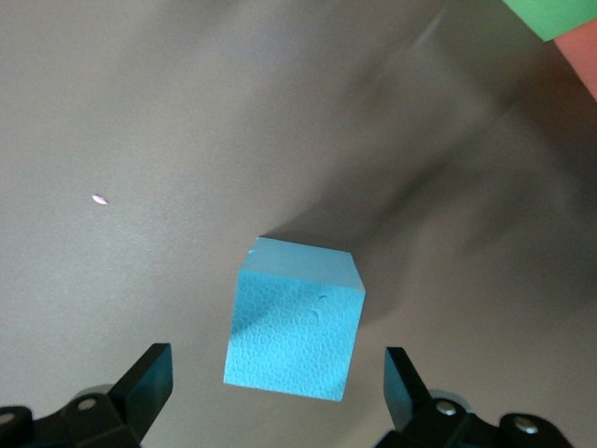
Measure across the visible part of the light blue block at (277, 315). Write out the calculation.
Physical size ≈ 5.7 cm
Edges: (234, 308), (356, 329)
Apparent size = √((356 - 234)² + (329 - 308)²) = 124 px
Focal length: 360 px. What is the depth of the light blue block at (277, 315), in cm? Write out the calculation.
Distance = focal length · physical size / apparent size = 360 · 5.7 / 124 = 16.5 cm
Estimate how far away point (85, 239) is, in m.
0.222
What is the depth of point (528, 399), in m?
0.241
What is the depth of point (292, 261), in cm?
18.4
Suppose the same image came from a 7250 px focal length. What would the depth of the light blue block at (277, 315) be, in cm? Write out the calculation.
Distance = focal length · physical size / apparent size = 7250 · 5.7 / 124 = 333.3 cm
